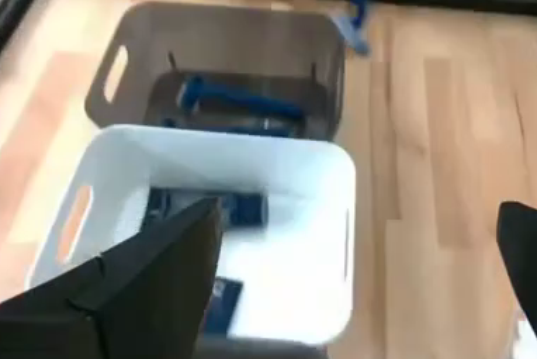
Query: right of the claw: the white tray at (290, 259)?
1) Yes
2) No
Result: 2
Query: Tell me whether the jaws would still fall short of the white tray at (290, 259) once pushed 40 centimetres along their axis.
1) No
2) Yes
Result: 1
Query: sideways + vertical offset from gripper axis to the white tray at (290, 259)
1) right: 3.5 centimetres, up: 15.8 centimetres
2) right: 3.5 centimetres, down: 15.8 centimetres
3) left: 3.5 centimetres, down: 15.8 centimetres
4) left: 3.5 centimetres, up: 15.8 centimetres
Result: 3
